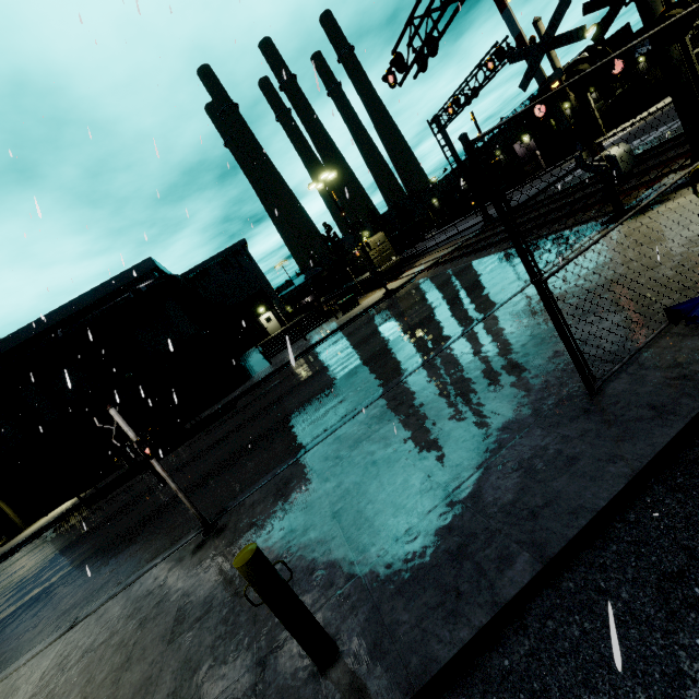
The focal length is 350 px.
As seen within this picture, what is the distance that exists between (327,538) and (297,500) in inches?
55.1

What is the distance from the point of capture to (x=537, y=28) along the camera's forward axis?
8.20 meters

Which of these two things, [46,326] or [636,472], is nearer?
[636,472]

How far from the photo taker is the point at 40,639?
283 inches

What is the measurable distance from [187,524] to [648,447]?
8.84 m

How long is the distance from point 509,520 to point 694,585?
1189 millimetres

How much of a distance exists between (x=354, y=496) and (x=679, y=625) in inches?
133

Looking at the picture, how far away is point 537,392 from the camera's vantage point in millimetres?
4535

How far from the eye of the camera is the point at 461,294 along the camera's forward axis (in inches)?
509

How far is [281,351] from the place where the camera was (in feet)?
104

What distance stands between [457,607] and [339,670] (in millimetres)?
1082

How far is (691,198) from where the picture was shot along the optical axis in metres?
7.50

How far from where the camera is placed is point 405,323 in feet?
45.5

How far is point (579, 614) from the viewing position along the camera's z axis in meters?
2.36

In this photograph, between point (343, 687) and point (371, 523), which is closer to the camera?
point (343, 687)

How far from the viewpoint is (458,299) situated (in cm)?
1247

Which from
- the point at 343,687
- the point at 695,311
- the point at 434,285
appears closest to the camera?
the point at 343,687

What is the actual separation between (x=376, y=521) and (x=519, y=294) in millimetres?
6584

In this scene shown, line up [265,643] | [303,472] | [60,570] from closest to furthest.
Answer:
[265,643] < [303,472] < [60,570]

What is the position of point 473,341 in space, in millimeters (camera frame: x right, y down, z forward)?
(2619, -173, 7383)

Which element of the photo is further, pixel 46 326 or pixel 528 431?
pixel 46 326

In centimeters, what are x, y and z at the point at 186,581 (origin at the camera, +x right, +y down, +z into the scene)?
(-251, 357, 538)

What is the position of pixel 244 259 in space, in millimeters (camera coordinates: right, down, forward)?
(-16482, -14091, 54656)
